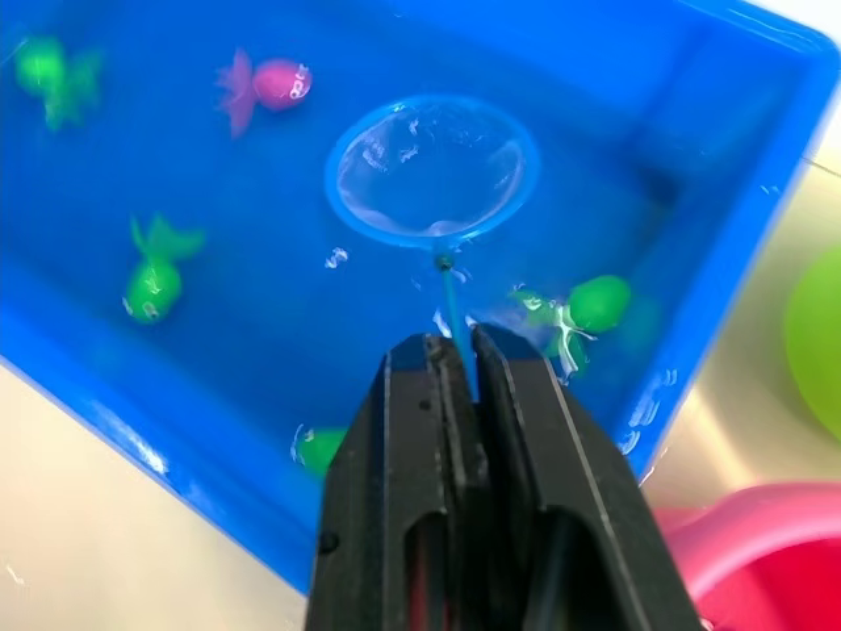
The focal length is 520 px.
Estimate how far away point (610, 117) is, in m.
0.192
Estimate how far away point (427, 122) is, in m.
0.188
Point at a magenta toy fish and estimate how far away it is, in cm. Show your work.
Location: (268, 86)
Edges: (223, 101), (294, 62)
Size in pixels = sqrt((294 - 223)**2 + (101 - 62)**2) = 81 px
True size ~ 3.4 cm
Depth = focal length * true size / size in pixels = 520 * 3.4 / 81 = 21.8 cm
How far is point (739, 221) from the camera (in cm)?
13.3
